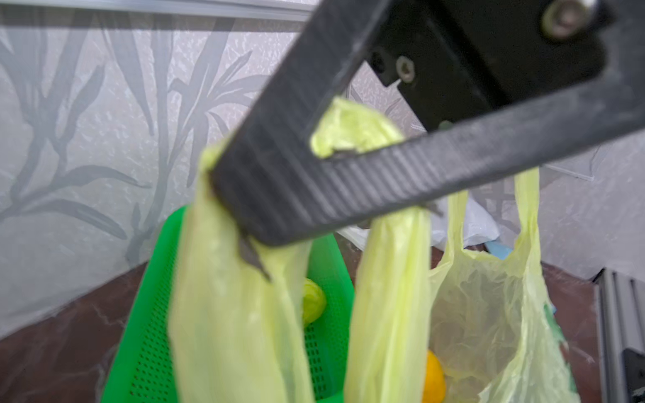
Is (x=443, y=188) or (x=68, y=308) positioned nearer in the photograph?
(x=443, y=188)

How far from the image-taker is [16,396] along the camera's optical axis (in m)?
0.349

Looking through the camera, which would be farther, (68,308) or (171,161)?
(171,161)

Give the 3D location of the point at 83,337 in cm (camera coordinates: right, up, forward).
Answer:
(-34.0, -18.3, 41.2)

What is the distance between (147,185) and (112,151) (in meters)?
0.076

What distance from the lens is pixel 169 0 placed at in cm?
43.0

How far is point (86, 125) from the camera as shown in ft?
1.428

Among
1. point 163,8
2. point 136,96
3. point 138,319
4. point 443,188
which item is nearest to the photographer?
point 443,188

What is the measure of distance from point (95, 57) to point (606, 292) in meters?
0.966

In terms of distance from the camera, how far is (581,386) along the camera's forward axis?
372mm

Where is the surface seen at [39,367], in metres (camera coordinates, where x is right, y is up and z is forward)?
(-0.367, -0.203, 0.377)

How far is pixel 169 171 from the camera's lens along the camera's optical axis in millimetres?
549

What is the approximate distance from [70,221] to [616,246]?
3.327ft

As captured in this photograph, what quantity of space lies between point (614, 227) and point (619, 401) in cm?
34.2

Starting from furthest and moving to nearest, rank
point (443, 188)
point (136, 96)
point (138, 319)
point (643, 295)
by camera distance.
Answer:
point (643, 295), point (136, 96), point (138, 319), point (443, 188)

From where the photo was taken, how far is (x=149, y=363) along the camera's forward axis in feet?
1.052

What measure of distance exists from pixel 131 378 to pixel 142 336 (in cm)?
4.4

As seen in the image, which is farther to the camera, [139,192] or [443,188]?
[139,192]

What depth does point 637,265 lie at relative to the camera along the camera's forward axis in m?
0.535

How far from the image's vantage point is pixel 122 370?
283 millimetres

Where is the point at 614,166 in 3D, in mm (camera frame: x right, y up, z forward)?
(568, 63, 510)

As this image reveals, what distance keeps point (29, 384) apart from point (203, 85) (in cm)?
47.7

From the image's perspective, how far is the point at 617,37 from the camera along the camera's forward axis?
0.044 metres
